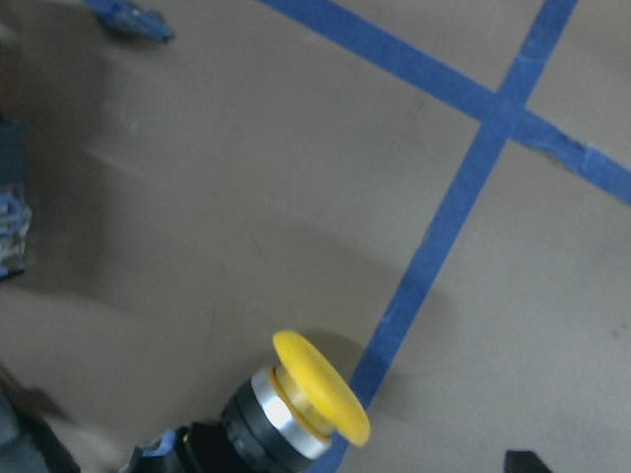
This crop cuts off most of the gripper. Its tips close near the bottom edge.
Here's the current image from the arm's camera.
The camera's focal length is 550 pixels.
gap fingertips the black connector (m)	0.09
